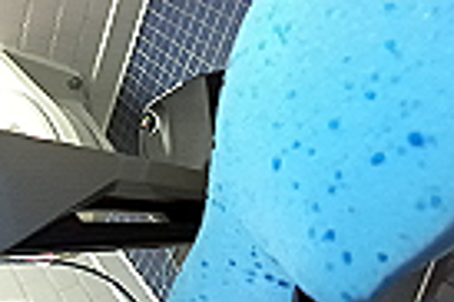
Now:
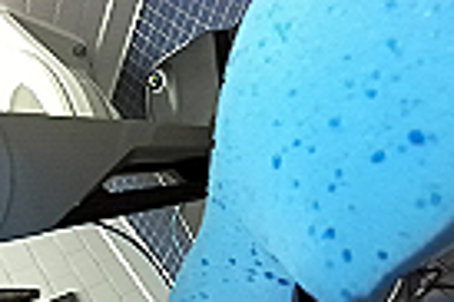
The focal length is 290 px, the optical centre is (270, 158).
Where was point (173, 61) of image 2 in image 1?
[166, 103]
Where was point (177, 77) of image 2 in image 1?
[170, 120]
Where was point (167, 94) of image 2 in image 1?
[160, 136]
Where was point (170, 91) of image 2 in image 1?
[164, 133]
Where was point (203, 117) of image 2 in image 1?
[197, 161]
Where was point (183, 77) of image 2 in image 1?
[176, 121]
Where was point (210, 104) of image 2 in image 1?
[203, 149]
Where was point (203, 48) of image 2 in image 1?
[196, 92]
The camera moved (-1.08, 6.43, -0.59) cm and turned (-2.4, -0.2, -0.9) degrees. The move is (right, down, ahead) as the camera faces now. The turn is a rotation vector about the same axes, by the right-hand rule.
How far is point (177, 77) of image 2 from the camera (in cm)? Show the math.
Same point in image 1: (170, 120)
Lens distortion: small
With the camera's turn undone = (170, 120) rotated by (2.4, 0.2, 0.9) degrees = (171, 106)
Parallax in y = 106 − 77 = 29 px
Pixels from centre = 106 − 158 = -52 px
Depth = (focal length × move down − pixels from centre × move ahead) ÷ parallax = (290 × 6.43 − (-52) × (-0.59)) ÷ 29 = (1864.7 − 30.68) ÷ 29 = 1834.02 ÷ 29 = 63.2 cm
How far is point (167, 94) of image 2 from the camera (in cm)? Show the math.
Same point in image 1: (160, 136)
Lens distortion: small
With the camera's turn undone = (160, 136) rotated by (2.4, 0.2, 0.9) degrees = (161, 122)
Parallax in y = 122 − 94 = 28 px
Pixels from centre = 122 − 158 = -36 px
Depth = (focal length × move down − pixels from centre × move ahead) ÷ parallax = (290 × 6.43 − (-36) × (-0.59)) ÷ 28 = (1864.7 − 21.24) ÷ 28 = 1843.46 ÷ 28 = 65.8 cm
